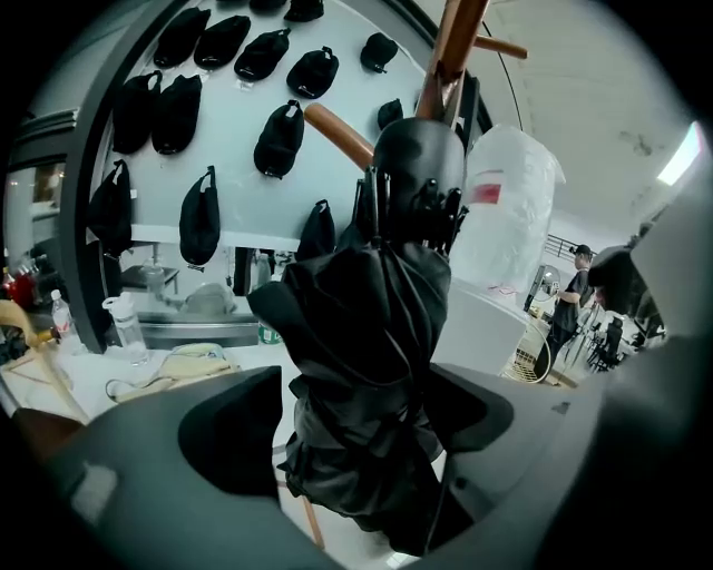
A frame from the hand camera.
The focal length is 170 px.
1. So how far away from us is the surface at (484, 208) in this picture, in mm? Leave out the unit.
345
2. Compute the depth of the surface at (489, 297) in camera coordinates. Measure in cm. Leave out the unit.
34.2
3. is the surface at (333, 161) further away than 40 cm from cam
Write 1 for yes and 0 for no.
1
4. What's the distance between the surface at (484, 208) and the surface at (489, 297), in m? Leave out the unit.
0.224
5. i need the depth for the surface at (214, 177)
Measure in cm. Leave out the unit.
36.0
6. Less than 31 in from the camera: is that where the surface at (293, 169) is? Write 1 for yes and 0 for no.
1
